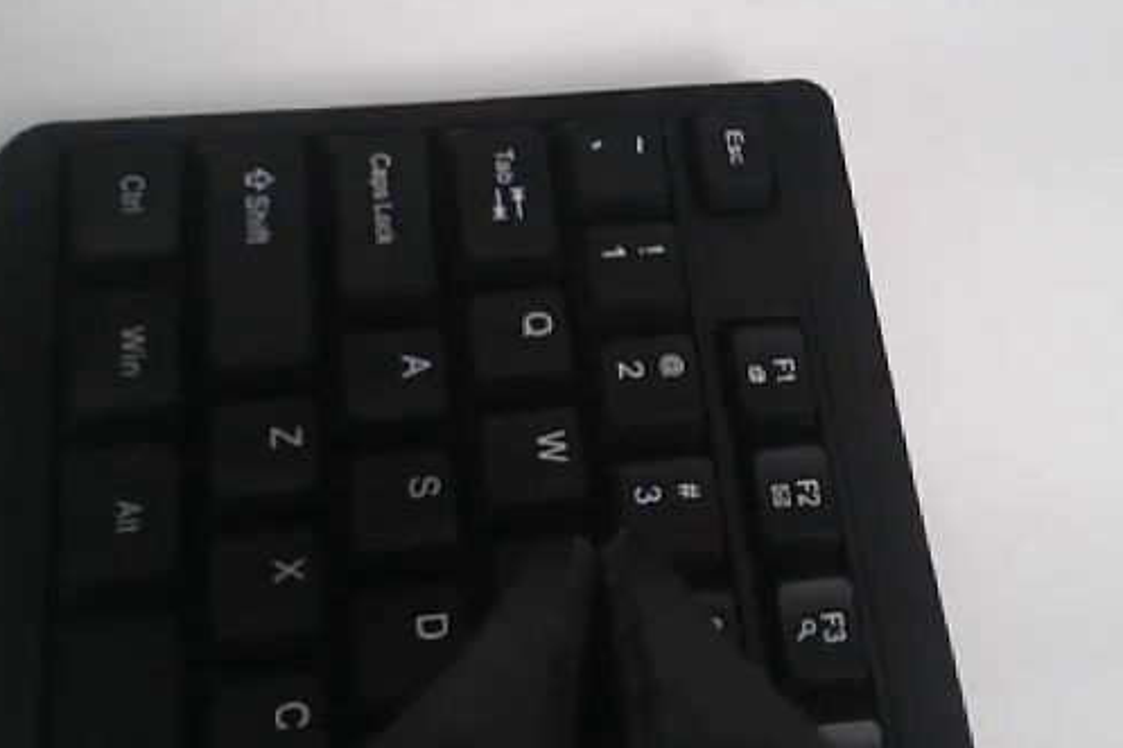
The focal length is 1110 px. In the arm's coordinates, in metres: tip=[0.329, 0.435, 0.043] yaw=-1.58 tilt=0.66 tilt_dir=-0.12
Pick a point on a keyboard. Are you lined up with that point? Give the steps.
Keyboard: at (290, 367)
Spot straight below the gripper: (554, 684)
Gap right in the image ≈ -0.041 m
Gap up in the image ≈ 0.043 m
Image right, in the arm's axes = (cos(yaw), sin(yaw)) = (cos(-1.58), sin(-1.58)) = (-0.009, -1.000)
Image up, in the arm's axes = (-sin(yaw), cos(yaw)) = (1.000, -0.009)
Move = gap right × image right + gap up × image up = -0.041 × (-0.009, -1.000) + 0.043 × (1.000, -0.009) = (0.043, 0.041) m
Goal = tip + move = (0.329, 0.435) + (0.043, 0.041) = (0.372, 0.476) m
Distance to move = √(0.043² + 0.041²) = 0.059 m
Lined up (within 0.02 m)? 0.059 ≥ 0.02, so no
